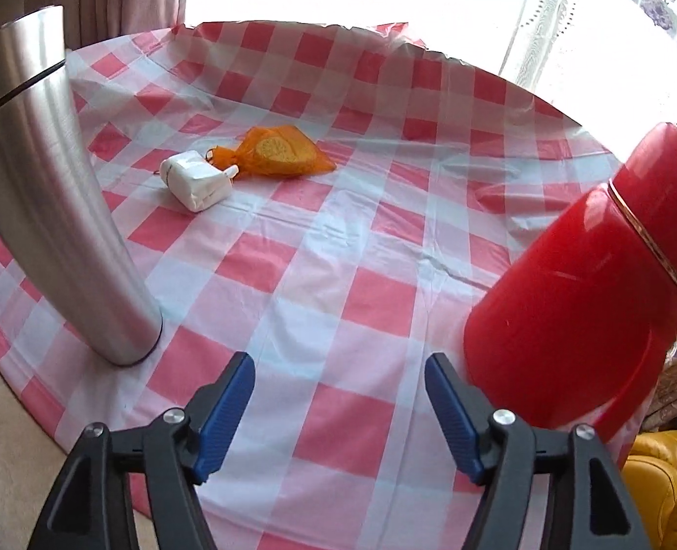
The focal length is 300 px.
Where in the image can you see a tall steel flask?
(49,194)

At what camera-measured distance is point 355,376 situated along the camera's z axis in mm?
201

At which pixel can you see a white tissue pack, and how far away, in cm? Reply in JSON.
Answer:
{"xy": [196, 180], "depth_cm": 25.8}

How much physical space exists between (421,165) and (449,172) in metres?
0.043

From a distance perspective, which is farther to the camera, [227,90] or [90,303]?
[227,90]

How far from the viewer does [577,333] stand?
0.117 m

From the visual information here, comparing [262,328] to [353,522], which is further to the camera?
[262,328]

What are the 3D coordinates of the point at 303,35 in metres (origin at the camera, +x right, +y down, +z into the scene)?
(-0.059, -0.403, 0.387)

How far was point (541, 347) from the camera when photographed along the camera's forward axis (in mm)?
139

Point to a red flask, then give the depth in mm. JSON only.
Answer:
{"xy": [596, 278], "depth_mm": 109}

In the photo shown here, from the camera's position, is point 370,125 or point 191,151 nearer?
point 191,151

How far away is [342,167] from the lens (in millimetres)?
367

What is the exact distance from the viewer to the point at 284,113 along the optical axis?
445mm

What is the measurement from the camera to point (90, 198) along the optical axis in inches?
4.04

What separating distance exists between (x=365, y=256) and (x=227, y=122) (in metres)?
0.341

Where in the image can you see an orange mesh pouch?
(283, 151)

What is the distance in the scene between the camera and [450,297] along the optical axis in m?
0.258

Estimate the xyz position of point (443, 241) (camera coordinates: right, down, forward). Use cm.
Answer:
(11.1, -3.6, 30.6)

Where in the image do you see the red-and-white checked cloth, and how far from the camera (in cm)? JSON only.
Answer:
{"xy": [365, 287], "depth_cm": 25.0}

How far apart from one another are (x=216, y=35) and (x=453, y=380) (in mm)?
631

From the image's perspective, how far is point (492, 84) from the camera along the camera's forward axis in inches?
14.40

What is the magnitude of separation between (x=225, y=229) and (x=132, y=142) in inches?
11.03

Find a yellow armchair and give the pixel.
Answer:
(669, 488)
